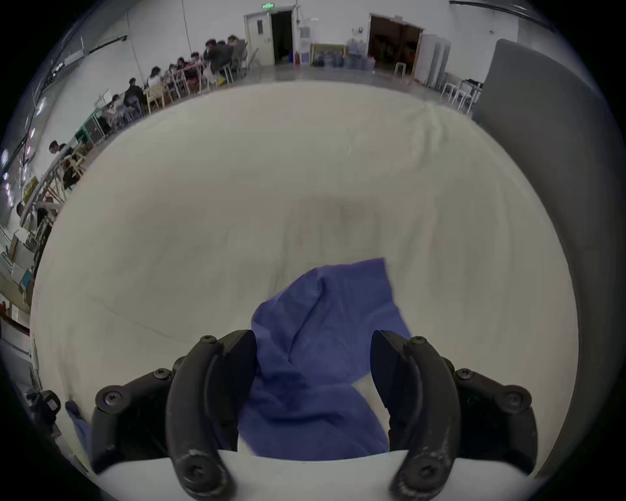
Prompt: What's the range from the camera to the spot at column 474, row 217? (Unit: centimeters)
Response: around 20 centimeters

